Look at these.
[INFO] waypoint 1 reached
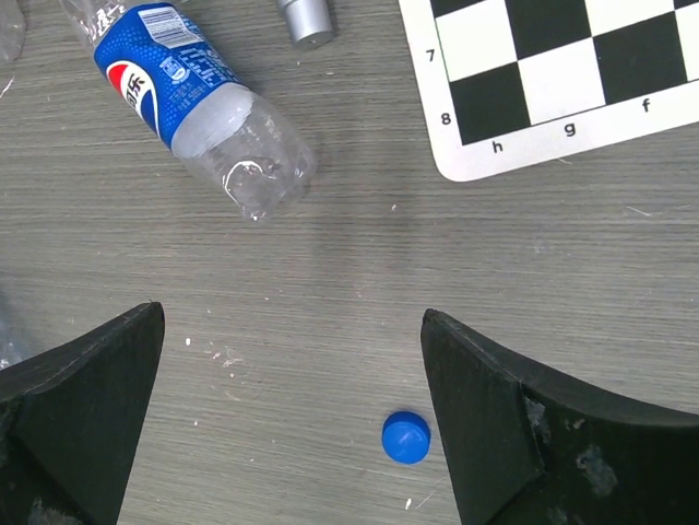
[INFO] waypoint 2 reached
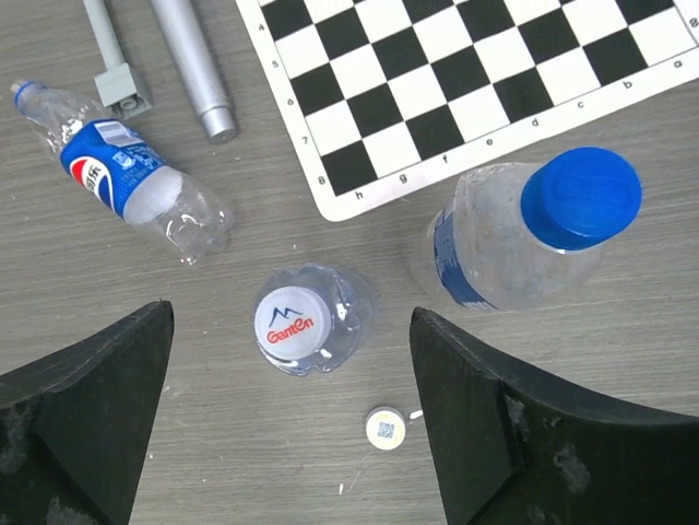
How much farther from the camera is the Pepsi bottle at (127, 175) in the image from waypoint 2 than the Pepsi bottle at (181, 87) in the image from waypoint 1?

97 mm

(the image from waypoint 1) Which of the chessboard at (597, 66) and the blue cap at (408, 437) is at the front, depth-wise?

the chessboard

